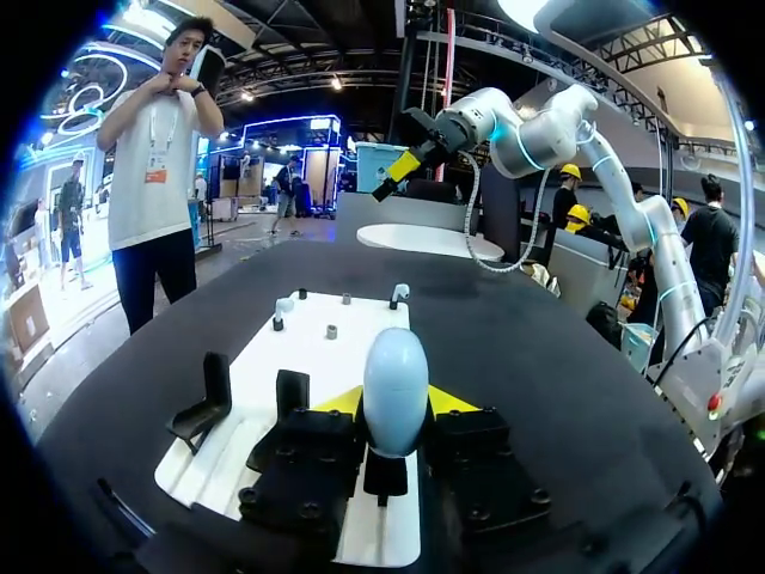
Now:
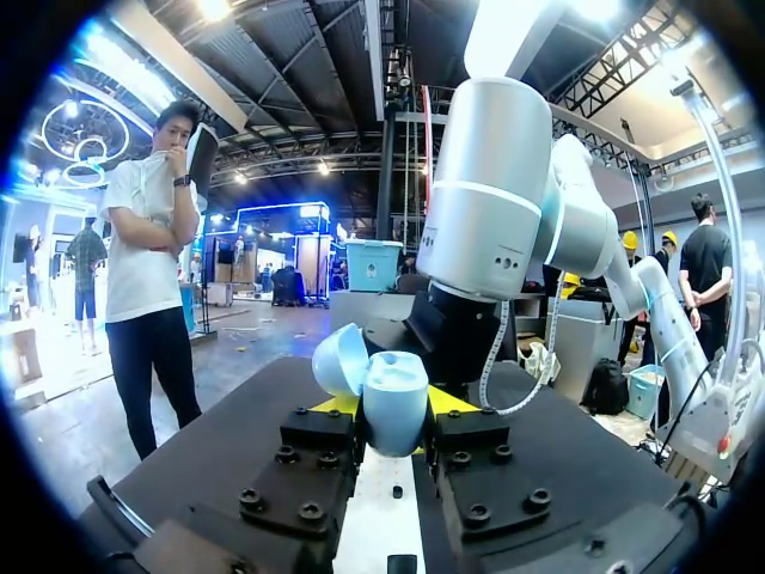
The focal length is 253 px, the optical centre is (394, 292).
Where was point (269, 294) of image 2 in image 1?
[275, 207]
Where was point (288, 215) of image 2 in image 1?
[297, 129]
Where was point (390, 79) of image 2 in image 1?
[413, 1]
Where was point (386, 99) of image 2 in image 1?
[408, 18]
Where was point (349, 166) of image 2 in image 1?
[364, 82]
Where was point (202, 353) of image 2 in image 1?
[206, 265]
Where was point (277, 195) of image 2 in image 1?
[286, 110]
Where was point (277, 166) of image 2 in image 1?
[287, 82]
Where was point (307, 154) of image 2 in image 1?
[319, 70]
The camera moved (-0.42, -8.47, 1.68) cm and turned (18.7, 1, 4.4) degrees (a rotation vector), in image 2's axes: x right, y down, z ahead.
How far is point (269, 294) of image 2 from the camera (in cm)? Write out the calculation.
In image 1: (275, 207)
Lens distortion: too large to triangulate
Estimated depth ~ 596.3 cm
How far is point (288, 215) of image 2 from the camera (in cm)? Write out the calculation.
In image 1: (297, 129)
Lens distortion: too large to triangulate
Estimated depth ~ 622.8 cm
